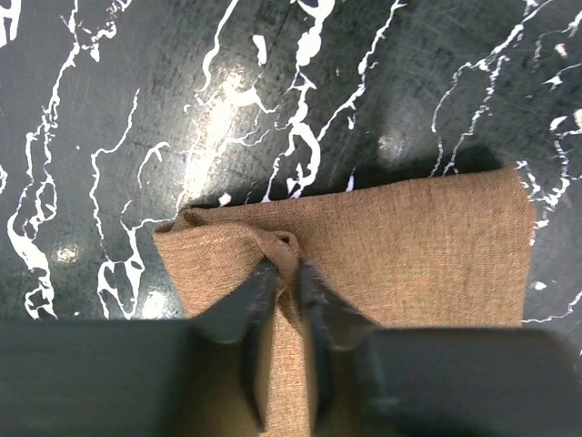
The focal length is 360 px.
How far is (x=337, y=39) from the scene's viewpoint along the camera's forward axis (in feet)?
0.457

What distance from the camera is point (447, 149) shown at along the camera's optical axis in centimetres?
14.9

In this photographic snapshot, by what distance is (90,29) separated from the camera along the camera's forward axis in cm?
15.0

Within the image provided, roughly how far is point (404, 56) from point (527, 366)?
5.29 inches

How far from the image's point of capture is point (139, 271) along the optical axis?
0.633ft

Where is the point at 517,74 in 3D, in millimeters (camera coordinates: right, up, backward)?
(87, 57, -136)

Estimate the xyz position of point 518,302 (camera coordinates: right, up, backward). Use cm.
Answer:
(9.8, -3.5, -15.2)

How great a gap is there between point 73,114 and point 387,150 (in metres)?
0.146

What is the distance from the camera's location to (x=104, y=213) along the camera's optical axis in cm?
18.2

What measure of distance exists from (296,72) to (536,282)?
0.483ft

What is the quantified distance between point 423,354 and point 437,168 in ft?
0.445

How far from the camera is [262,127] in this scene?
0.156 m

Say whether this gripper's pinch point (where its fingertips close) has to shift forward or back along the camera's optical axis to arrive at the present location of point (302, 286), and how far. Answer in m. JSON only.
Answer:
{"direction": "back", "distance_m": 0.034}

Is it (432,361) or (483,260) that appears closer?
(432,361)

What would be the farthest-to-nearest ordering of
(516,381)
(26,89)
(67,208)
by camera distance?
(67,208) → (26,89) → (516,381)

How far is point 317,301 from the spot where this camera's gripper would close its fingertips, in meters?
0.053

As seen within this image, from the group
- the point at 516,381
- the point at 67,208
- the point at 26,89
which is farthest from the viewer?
the point at 67,208

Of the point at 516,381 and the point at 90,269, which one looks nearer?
the point at 516,381

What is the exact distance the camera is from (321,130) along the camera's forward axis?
153 mm

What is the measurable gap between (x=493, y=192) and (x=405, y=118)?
4.5 centimetres

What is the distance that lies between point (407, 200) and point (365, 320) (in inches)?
2.84

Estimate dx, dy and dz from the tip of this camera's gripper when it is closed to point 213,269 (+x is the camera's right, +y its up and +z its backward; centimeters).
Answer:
(-3.3, -0.2, -0.8)

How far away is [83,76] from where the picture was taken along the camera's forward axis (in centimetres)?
15.7

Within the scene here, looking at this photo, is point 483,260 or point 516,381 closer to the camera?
point 516,381

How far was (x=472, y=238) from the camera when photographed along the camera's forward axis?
143 mm

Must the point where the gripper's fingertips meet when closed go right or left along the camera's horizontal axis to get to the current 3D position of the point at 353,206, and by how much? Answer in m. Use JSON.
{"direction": "right", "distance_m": 0.027}

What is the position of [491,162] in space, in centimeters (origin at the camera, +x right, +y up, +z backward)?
(8.5, 2.5, -14.9)
